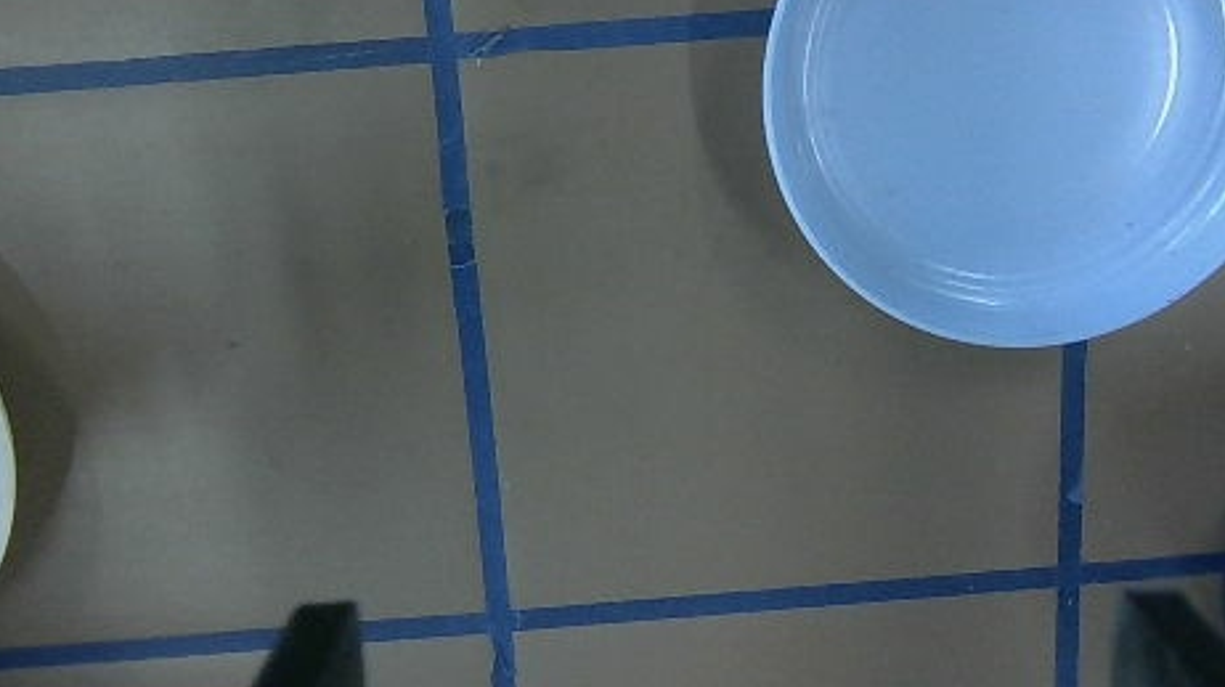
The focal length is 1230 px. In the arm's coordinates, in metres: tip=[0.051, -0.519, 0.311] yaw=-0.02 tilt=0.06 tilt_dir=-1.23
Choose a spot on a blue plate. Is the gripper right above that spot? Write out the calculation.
Blue plate: pixel (1043, 59)
Spot straight below the gripper: (653, 192)
Gap right in the picture ≈ 0.147 m
Gap up in the picture ≈ 0.048 m
Picture right, in the arm's axes = (cos(yaw), sin(yaw)) = (cos(-0.02), sin(-0.02)) = (1.000, -0.020)
Picture up, in the arm's axes = (-sin(yaw), cos(yaw)) = (0.020, 1.000)
Move = gap right * picture right + gap up * picture up = 0.147 * (1.000, -0.020) + 0.048 * (0.020, 1.000) = (0.148, 0.045) m
Goal = tip + move = (0.051, -0.519) + (0.148, 0.045) = (0.199, -0.474) m
Length of the move = sqrt(0.148^2 + 0.045^2) = 0.155 m
Lined up (within 0.02 m)? 0.155 >= 0.02, so no
